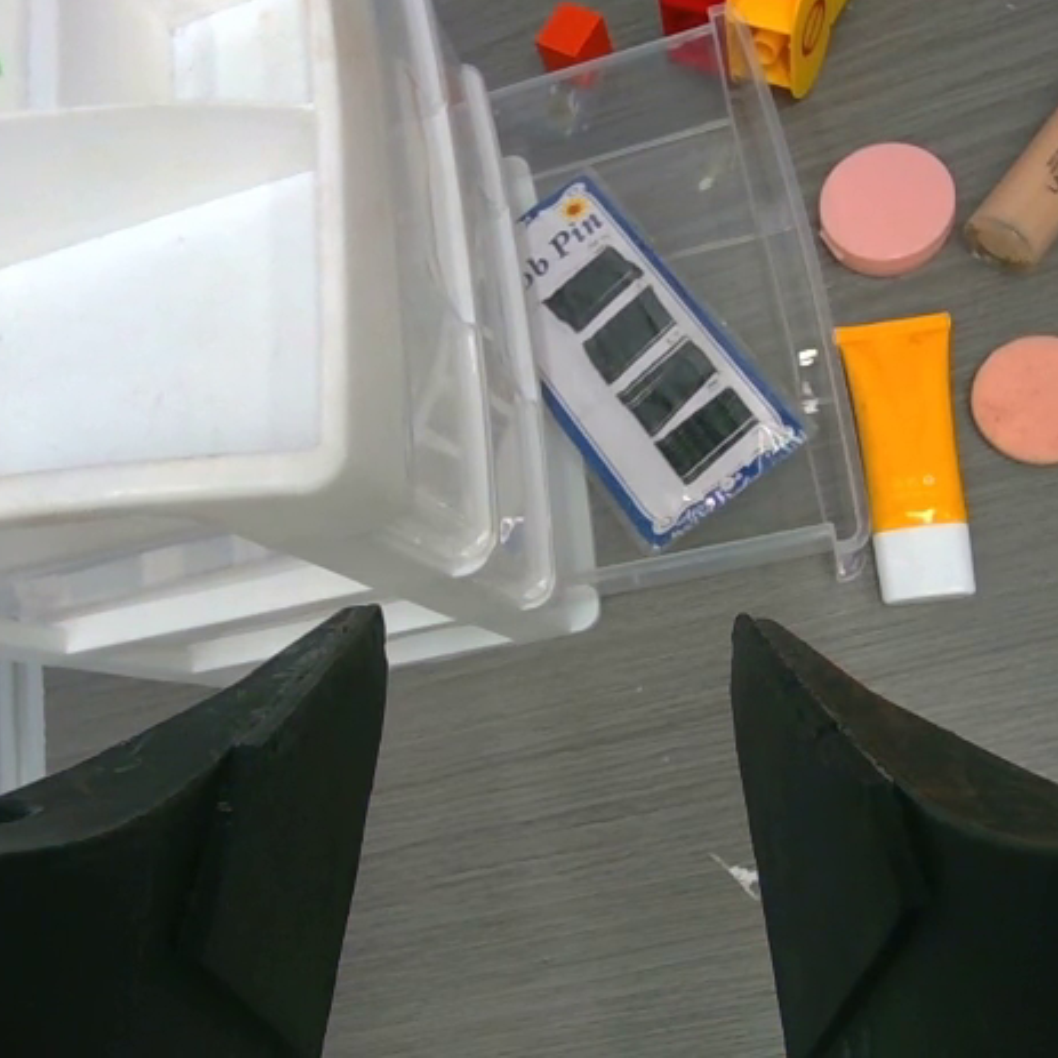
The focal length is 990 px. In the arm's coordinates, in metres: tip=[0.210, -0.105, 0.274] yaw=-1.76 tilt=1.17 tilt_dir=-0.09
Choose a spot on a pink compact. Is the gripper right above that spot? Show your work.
Pink compact: pixel (890, 183)
Where the gripper would land: (722, 741)
Offset right in the picture ≈ 0.083 m
Offset up in the picture ≈ 0.226 m
Picture right, in the arm's axes = (cos(yaw), sin(yaw)) = (cos(-1.76), sin(-1.76)) = (-0.188, -0.982)
Picture up, in the arm's axes = (-sin(yaw), cos(yaw)) = (0.982, -0.188)
Move = offset right × picture right + offset up × picture up = 0.083 × (-0.188, -0.982) + 0.226 × (0.982, -0.188) = (0.206, -0.124) m
Target = tip + move = (0.210, -0.105) + (0.206, -0.124) = (0.416, -0.229) m
Length of the move = √(0.206² + (-0.124)²) = 0.240 m
Lined up (within 0.02 m)? 0.240 ≥ 0.02, so no
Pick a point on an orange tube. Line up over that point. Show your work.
Orange tube: pixel (890, 350)
Where the gripper would land: (722, 741)
Offset right in the picture ≈ 0.077 m
Offset up in the picture ≈ 0.153 m
Picture right, in the arm's axes = (cos(yaw), sin(yaw)) = (cos(-1.76), sin(-1.76)) = (-0.188, -0.982)
Picture up, in the arm's axes = (-sin(yaw), cos(yaw)) = (0.982, -0.188)
Move = offset right × picture right + offset up × picture up = 0.077 × (-0.188, -0.982) + 0.153 × (0.982, -0.188) = (0.136, -0.104) m
Target = tip + move = (0.210, -0.105) + (0.136, -0.104) = (0.346, -0.209) m
Length of the move = √(0.136² + (-0.104)²) = 0.171 m
Already lined up (within 0.02 m)? 0.171 ≥ 0.02, so no
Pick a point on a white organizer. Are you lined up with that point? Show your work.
White organizer: pixel (69, 382)
Where the gripper would land: (722, 741)
Offset right in the picture ≈ -0.147 m
Offset up in the picture ≈ 0.083 m
Picture right, in the arm's axes = (cos(yaw), sin(yaw)) = (cos(-1.76), sin(-1.76)) = (-0.188, -0.982)
Picture up, in the arm's axes = (-sin(yaw), cos(yaw)) = (0.982, -0.188)
Move = offset right × picture right + offset up × picture up = -0.147 × (-0.188, -0.982) + 0.083 × (0.982, -0.188) = (0.109, 0.129) m
Target = tip + move = (0.210, -0.105) + (0.109, 0.129) = (0.319, 0.024) m
Length of the move = √(0.109² + 0.129²) = 0.169 m
Lined up (within 0.02 m)? 0.169 ≥ 0.02, so no
